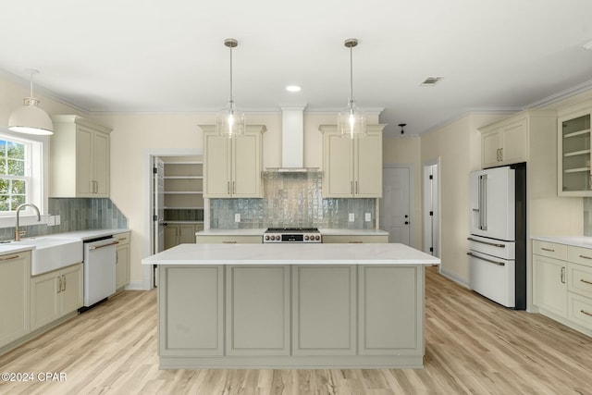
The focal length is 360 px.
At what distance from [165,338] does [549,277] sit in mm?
3832

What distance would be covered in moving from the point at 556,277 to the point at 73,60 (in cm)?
522

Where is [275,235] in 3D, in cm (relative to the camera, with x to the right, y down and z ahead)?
(-26, 47, 443)

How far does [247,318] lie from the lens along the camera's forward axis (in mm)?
2686

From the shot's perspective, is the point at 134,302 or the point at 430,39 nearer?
the point at 430,39

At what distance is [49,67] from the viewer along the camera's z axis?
3.50m

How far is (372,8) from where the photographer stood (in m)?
2.43

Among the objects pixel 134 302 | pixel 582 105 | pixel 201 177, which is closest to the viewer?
pixel 582 105

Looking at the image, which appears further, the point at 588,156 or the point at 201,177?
the point at 201,177

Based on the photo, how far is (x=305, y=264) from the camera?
2570 millimetres

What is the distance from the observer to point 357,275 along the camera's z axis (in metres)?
2.70

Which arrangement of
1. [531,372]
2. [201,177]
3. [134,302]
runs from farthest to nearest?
[201,177] > [134,302] > [531,372]

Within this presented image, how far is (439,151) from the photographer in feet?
20.1

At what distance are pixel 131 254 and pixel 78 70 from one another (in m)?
2.56

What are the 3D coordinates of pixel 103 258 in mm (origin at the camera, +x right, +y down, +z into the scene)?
(-2322, 735, 4332)

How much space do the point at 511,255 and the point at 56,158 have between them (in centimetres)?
546

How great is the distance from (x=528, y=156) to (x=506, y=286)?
149 cm

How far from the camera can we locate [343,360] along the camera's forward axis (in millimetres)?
2688

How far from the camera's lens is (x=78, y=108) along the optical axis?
4.86m

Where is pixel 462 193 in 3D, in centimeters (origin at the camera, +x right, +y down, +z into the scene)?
(244, -5, 525)

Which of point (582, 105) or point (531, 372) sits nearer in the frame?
point (531, 372)

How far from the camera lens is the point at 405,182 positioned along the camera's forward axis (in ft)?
23.4

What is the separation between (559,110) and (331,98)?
2.53 metres
